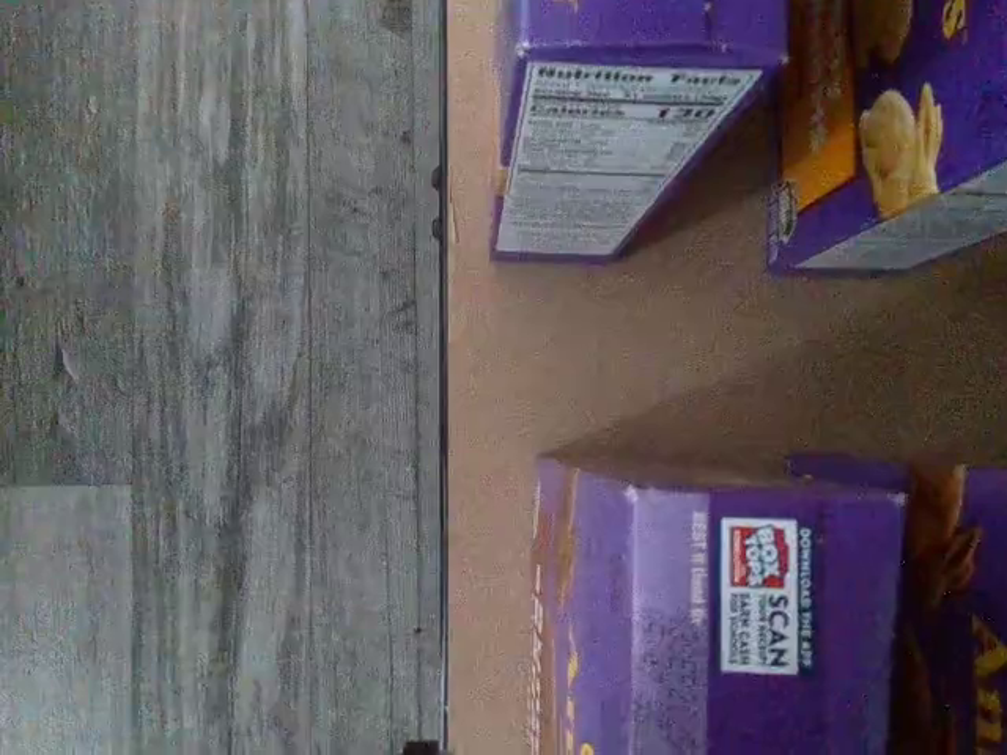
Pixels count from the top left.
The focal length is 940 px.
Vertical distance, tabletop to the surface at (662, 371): 0.0cm.
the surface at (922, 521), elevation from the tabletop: 11.3cm.
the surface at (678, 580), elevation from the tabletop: 20.5cm.
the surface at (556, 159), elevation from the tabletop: 13.9cm.
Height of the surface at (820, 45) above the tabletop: 5.9cm.
